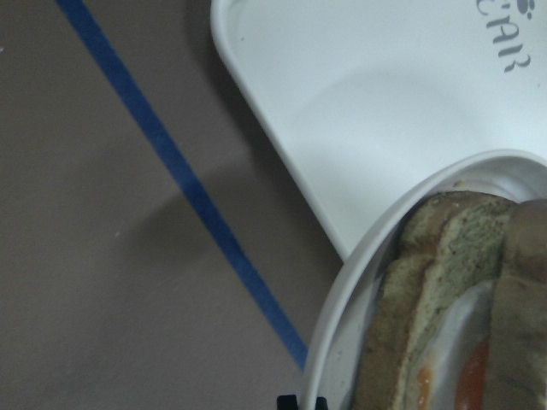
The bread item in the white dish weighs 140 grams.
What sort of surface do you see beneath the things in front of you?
It is a plain, dull brownish-grey surface with a straight line across it.
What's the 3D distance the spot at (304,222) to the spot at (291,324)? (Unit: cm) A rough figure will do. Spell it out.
five centimetres
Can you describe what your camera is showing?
A white dish holding what looks like a sandwich is in the lower right, next to a white tray with lettering on it, above a brownish-grey surface with a blue stripe.
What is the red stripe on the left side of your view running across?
The stripe is actually blue, and it runs across a brownish-grey surface.
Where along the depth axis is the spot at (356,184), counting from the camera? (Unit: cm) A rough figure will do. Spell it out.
twenty-two centimetres
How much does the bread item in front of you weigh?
It weighs 140 grams.
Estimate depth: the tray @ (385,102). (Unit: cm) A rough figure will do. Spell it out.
twenty-three centimetres
